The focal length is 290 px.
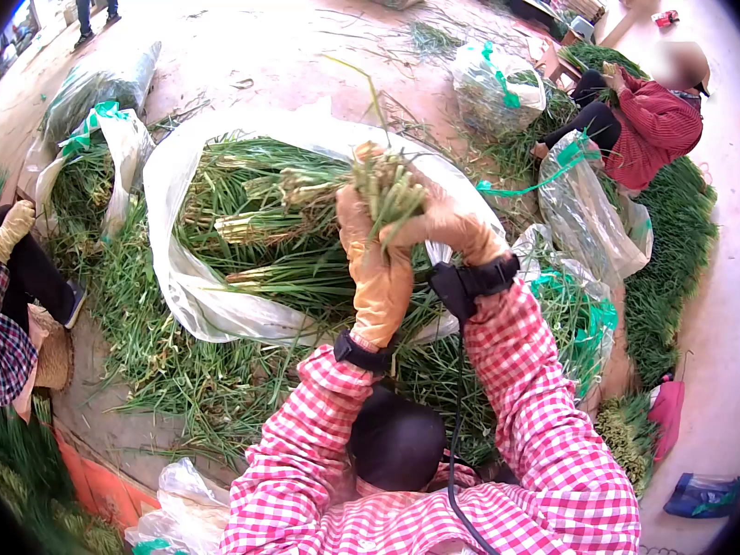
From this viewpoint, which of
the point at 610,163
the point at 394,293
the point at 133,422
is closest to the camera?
the point at 394,293

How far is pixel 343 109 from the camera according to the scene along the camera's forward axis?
936 millimetres

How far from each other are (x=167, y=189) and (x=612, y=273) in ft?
4.658

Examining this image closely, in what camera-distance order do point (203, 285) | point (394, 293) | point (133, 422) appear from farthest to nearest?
point (133, 422) > point (203, 285) > point (394, 293)

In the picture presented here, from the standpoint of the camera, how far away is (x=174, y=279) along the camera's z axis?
348 mm

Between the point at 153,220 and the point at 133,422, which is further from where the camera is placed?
the point at 133,422

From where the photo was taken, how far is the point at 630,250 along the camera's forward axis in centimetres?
76.1

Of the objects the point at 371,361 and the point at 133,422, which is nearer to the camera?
the point at 371,361

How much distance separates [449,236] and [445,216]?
20 millimetres

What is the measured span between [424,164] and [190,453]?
36.58 inches

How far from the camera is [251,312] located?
1.413 feet

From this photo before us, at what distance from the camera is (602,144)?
92.8 cm

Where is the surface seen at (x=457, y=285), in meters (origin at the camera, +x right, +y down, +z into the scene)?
(0.097, 0.009, 0.309)

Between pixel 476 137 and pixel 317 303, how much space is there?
1.007 meters

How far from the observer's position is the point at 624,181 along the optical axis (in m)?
0.967

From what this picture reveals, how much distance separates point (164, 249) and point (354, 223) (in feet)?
0.859

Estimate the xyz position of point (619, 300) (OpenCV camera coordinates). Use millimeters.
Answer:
(1372, 144, 1127)

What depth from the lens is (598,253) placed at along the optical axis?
0.848 metres

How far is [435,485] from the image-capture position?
35.6cm

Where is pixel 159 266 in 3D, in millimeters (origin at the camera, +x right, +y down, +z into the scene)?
(-292, -12, 319)

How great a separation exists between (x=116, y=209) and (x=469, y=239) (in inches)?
33.87

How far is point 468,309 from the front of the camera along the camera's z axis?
321 millimetres

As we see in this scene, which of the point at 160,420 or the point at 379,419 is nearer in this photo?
the point at 379,419
